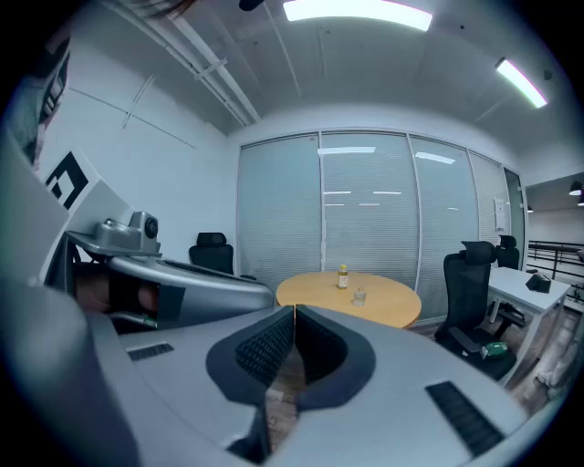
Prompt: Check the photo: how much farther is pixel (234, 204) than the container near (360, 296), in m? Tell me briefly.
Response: Roughly 0.98 meters.

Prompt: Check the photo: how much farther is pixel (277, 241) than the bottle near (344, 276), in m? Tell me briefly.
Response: Roughly 0.64 meters.

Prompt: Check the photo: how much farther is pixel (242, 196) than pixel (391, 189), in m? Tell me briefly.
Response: Roughly 0.38 meters.

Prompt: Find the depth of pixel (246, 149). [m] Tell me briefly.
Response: It's 1.63 meters away.

